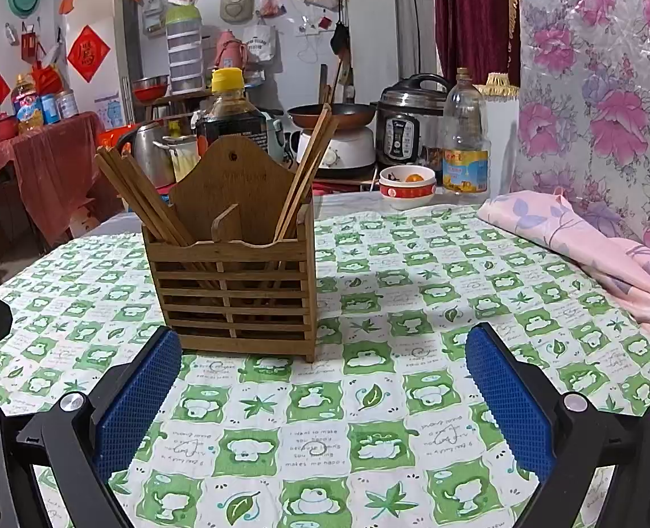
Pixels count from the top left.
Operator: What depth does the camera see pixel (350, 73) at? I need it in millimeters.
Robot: 2097 millimeters
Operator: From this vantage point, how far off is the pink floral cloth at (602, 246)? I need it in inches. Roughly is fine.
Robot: 14 inches
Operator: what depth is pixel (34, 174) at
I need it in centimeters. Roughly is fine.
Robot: 127 centimeters
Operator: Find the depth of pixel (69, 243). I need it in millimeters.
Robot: 644 millimeters
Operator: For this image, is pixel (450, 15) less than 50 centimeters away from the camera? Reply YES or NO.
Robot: NO
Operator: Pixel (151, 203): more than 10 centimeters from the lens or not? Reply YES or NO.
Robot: YES
